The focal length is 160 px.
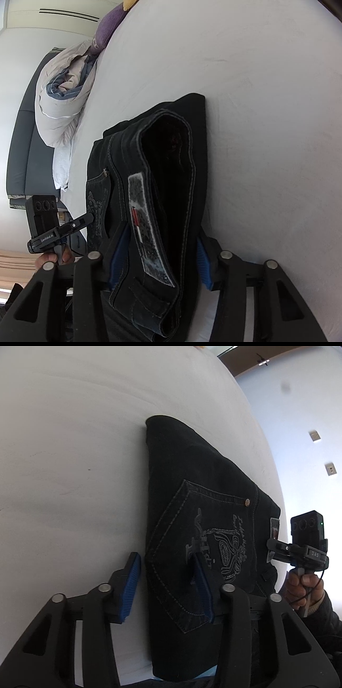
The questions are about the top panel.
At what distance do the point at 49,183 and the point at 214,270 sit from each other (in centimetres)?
143.5

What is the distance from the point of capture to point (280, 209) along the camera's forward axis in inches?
2.87

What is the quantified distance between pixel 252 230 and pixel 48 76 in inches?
43.56

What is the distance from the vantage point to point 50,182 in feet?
3.546

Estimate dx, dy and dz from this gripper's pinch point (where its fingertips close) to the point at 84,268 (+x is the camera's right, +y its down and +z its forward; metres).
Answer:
(-0.030, -0.001, -0.071)

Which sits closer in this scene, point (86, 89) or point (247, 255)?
point (247, 255)

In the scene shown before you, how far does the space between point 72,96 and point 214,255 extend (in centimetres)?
80.4

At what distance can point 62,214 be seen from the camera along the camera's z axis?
115.8 cm

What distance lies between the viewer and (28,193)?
0.939m

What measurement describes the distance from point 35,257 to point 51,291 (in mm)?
1512

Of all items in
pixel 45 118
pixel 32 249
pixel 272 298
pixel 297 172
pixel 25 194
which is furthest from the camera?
pixel 25 194

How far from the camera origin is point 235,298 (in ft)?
0.140

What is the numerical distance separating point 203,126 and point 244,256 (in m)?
0.093

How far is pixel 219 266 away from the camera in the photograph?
67 mm

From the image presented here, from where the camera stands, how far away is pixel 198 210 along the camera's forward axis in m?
0.105

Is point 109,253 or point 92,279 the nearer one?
point 92,279

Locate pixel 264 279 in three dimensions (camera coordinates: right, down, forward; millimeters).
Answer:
(45, 49, 54)

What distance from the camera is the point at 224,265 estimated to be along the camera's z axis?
6.5 cm

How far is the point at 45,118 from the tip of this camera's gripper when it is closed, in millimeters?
863

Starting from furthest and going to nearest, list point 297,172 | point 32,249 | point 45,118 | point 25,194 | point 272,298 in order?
point 25,194
point 45,118
point 32,249
point 297,172
point 272,298

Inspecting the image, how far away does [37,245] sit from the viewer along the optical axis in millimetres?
200

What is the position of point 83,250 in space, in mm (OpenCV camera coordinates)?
(-747, 672, 1129)

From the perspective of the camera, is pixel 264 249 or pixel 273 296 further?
pixel 264 249

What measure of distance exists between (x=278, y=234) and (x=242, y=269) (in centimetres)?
3.2

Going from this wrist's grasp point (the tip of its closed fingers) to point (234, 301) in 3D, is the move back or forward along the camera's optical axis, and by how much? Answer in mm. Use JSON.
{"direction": "back", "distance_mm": 85}

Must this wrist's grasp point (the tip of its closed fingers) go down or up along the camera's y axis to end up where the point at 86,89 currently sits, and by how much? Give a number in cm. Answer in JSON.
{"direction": "up", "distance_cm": 44.1}

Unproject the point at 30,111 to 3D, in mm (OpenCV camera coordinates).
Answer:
(-1260, -583, 983)
